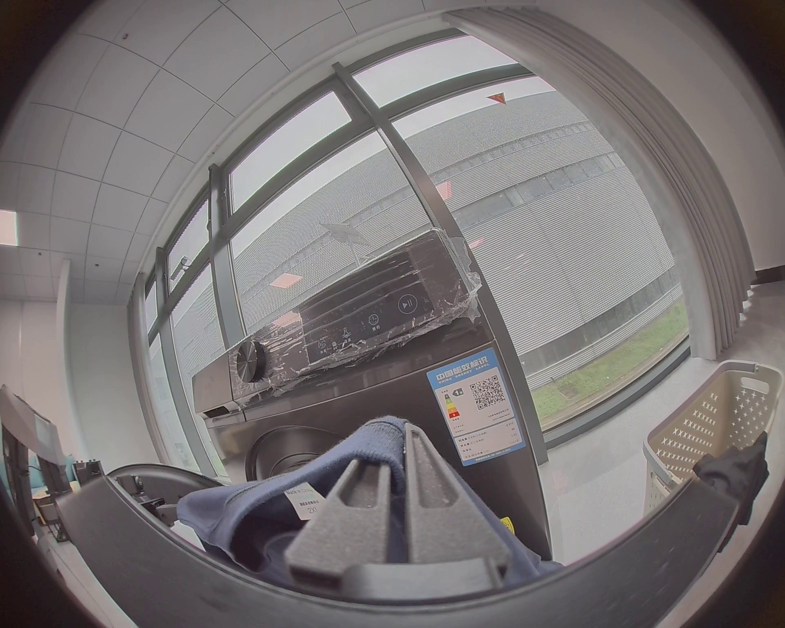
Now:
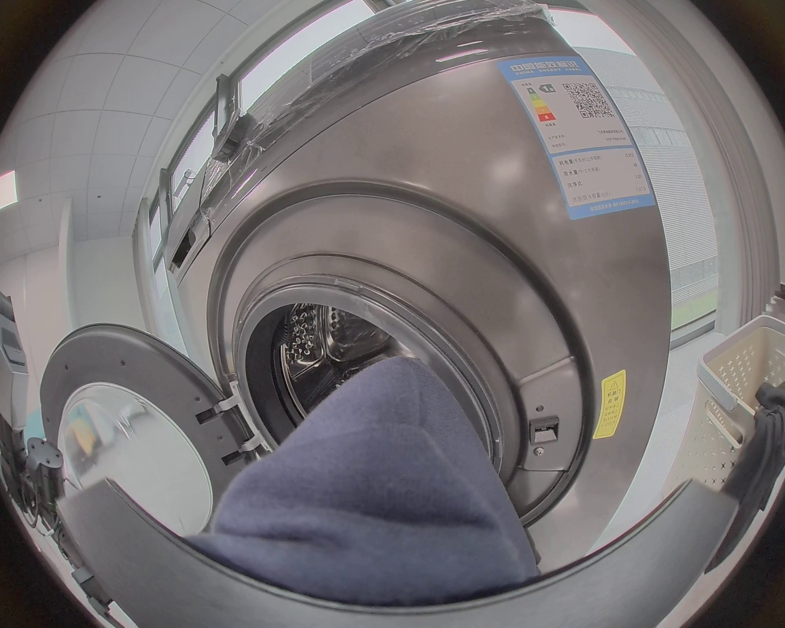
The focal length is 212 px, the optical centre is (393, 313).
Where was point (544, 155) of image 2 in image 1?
[450, 437]
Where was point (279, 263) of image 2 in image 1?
[302, 456]
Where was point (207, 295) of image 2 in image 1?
[241, 453]
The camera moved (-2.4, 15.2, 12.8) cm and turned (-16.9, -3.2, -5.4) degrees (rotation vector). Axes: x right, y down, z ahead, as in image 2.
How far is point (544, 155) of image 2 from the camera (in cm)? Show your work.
In image 1: (450, 437)
Lens distortion: too large to triangulate
Estimated depth ≈ 8.2 cm
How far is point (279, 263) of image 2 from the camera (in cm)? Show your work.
In image 1: (302, 456)
Lens distortion: too large to triangulate
Estimated depth ≈ 17.5 cm
